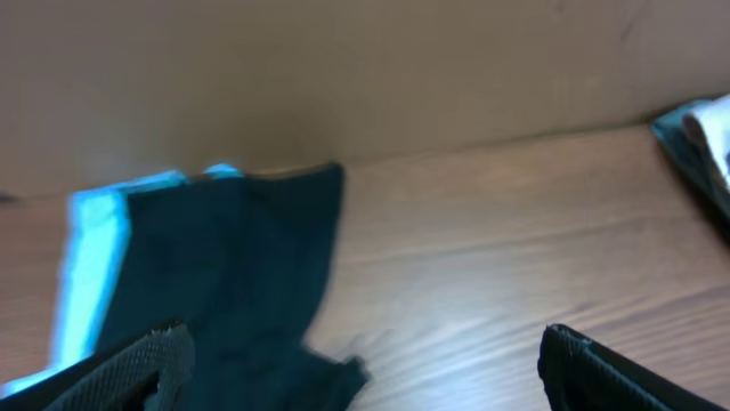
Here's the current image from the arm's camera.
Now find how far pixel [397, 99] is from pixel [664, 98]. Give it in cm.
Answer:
Around 39.2 cm.
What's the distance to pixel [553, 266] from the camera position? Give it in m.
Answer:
0.454 m, roughly.
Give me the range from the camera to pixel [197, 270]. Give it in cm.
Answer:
It's about 44.0 cm away.
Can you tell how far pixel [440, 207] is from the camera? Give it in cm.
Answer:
It's about 50.4 cm away.
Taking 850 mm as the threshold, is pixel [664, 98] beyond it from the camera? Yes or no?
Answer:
No
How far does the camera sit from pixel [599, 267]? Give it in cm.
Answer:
The depth is 45.1 cm.
